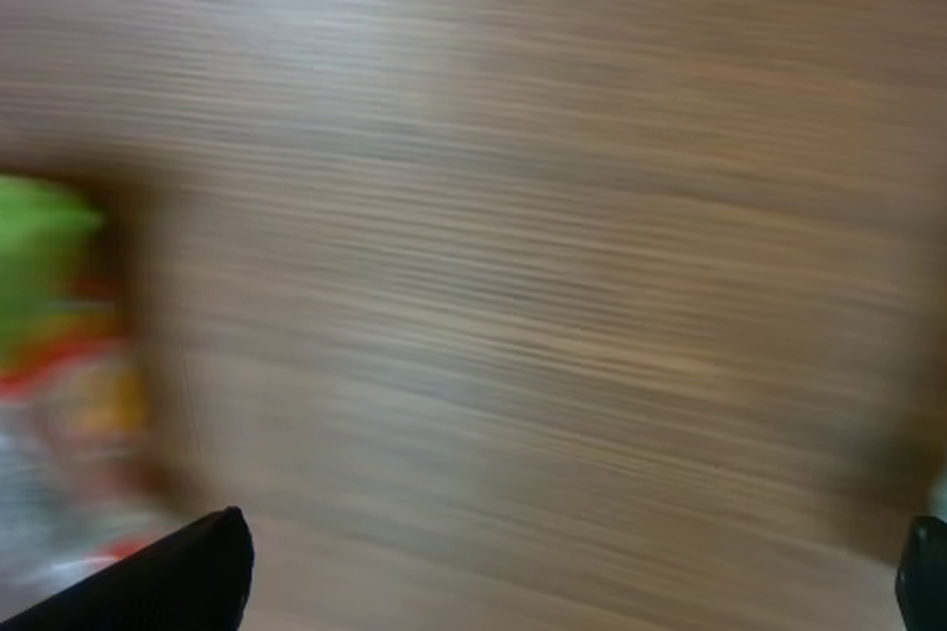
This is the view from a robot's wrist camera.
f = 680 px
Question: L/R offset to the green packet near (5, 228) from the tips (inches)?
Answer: 6.3 left

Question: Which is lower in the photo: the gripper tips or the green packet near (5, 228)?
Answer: the gripper tips

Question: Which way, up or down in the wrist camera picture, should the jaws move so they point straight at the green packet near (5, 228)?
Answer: up

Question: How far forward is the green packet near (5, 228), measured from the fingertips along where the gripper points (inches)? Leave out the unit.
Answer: 4.1

